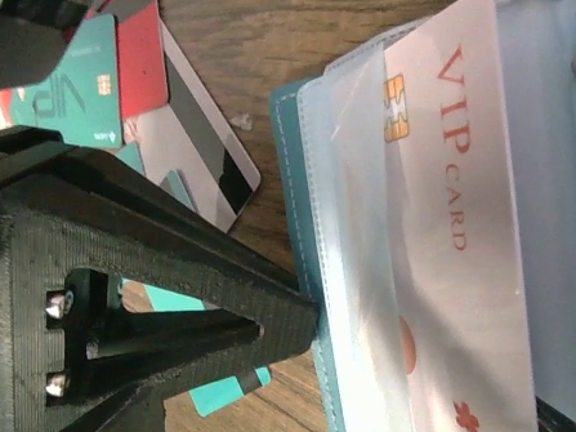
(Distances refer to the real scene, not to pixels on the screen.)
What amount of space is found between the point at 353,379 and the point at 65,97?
0.202 m

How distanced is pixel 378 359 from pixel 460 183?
0.160 ft

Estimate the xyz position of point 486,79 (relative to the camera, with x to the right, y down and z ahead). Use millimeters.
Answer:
(28, -19, 70)

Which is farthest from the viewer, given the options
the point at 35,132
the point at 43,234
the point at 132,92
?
the point at 132,92

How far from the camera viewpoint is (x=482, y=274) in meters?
0.076

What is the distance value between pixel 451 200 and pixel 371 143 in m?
0.025

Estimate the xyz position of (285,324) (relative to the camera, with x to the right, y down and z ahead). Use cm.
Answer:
(-0.1, 2.9, 13.3)

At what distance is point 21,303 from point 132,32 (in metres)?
0.130

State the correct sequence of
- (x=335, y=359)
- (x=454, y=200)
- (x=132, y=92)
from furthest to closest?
(x=132, y=92), (x=335, y=359), (x=454, y=200)

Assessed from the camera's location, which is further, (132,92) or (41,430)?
(132,92)

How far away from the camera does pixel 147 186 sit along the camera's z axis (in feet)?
0.479

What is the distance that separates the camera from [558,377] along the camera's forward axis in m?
0.088

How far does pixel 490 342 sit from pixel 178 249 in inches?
2.91

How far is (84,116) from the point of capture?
0.238 meters

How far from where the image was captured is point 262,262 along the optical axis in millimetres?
143

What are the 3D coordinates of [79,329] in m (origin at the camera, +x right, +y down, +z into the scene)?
(-0.050, 0.028, 0.123)

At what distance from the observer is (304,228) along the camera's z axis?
134mm

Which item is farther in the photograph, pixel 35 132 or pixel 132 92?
pixel 132 92

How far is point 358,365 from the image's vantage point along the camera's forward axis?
0.120 metres

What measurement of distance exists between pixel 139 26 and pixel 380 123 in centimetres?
13.7

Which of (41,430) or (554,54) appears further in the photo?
(41,430)

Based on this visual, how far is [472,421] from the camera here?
0.265 feet

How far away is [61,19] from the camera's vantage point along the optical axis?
4.65 inches
